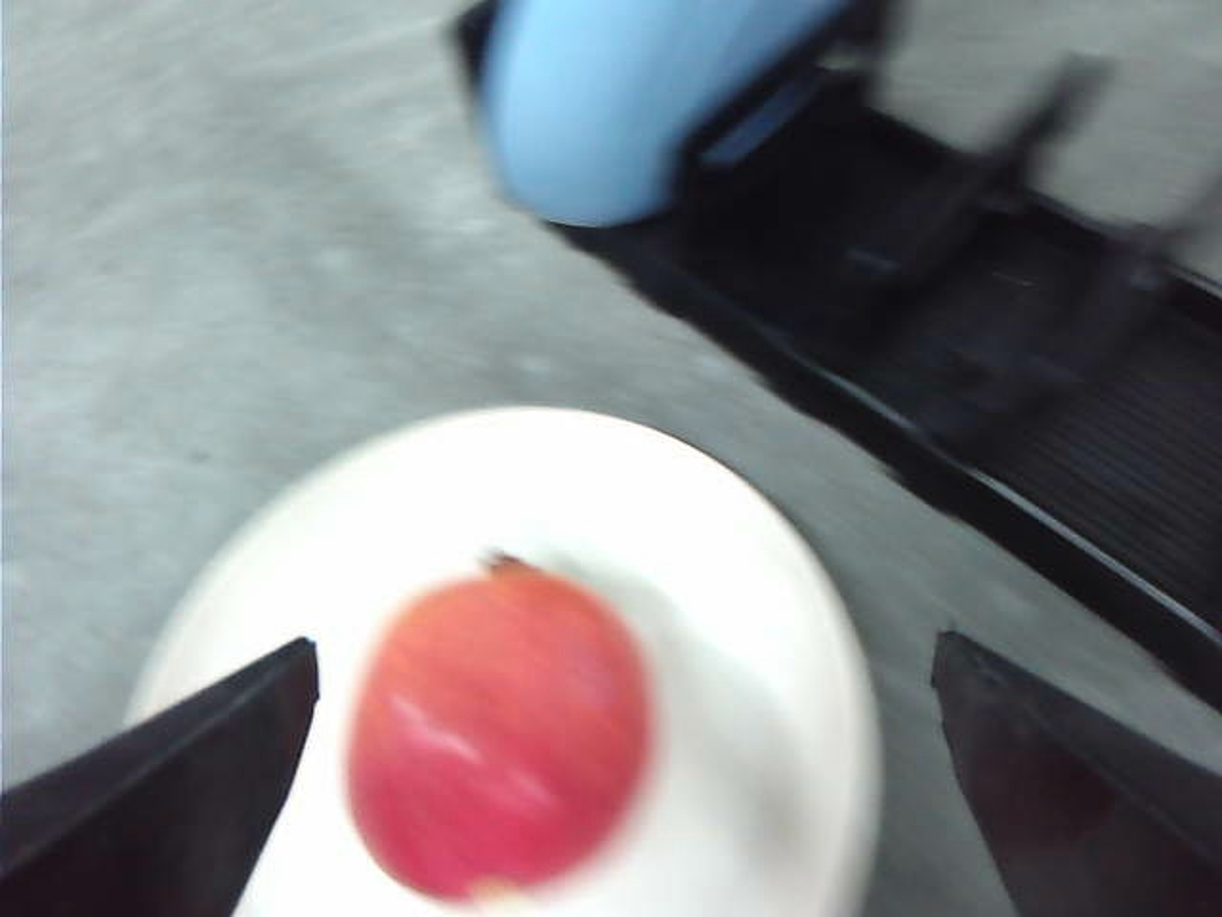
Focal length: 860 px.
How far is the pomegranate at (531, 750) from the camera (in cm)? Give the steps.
Real size ≈ 6.7 cm
Endpoints: (365, 684), (631, 790)
Size in the image = √((631 - 365)² + (790 - 684)²) = 286 px
Distance from the camera = focal length · real size / size in the image = 860 · 6.7 / 286 = 20.1 cm
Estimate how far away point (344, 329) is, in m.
0.334
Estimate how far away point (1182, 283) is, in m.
0.276
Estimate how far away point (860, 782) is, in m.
0.232
